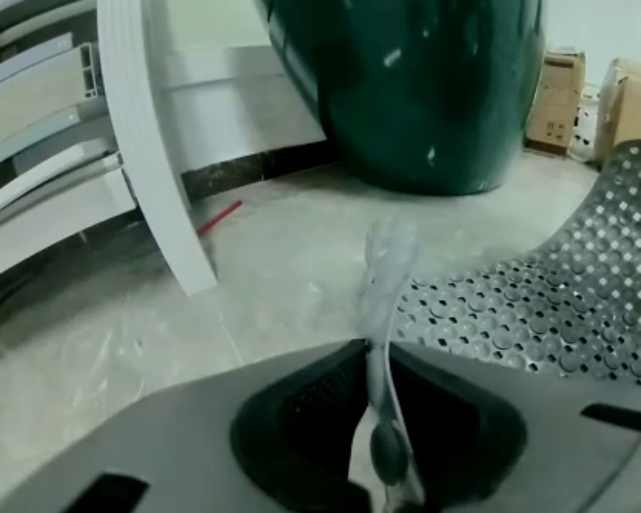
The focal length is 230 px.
Depth reading at the spot at pixel column 319, row 231?

46.9 cm

Depth reading at the spot at pixel column 287, row 99?

70.1 cm

Depth reading at the spot at pixel column 356, row 119?

47.3 cm

